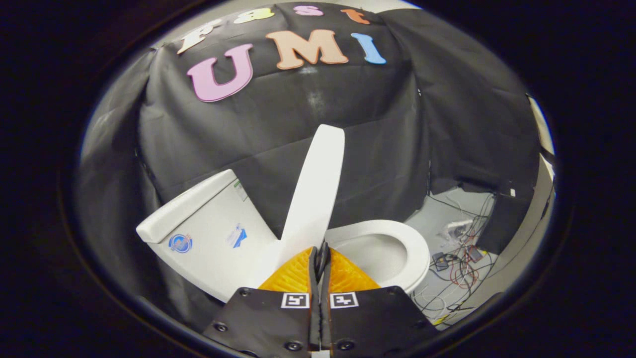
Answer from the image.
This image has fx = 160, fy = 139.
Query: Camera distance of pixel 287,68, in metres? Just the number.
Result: 0.491
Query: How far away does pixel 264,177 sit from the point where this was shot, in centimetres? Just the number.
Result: 63.8
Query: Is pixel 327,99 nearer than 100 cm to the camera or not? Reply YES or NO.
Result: YES
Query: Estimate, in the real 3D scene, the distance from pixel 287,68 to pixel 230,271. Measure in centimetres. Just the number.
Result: 80.3
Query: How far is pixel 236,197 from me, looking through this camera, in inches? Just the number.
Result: 16.0
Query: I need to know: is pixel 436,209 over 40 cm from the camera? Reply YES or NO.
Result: YES
